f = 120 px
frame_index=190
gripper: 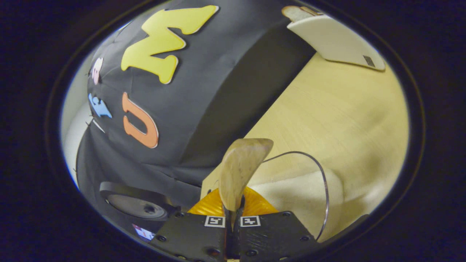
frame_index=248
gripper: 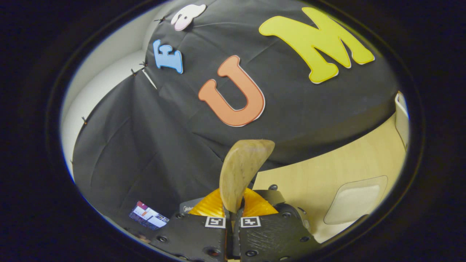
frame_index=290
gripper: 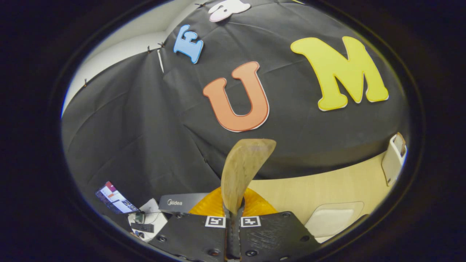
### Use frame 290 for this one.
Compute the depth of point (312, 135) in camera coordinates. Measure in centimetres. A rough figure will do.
~40 centimetres.

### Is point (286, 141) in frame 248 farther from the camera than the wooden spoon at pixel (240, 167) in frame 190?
Yep.

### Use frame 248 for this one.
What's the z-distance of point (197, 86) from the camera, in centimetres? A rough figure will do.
~56 centimetres.

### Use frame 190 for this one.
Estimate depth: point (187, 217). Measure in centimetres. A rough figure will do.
~7 centimetres.

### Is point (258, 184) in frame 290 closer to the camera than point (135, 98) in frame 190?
Nope.

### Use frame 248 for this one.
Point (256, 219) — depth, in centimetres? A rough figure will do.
~7 centimetres.

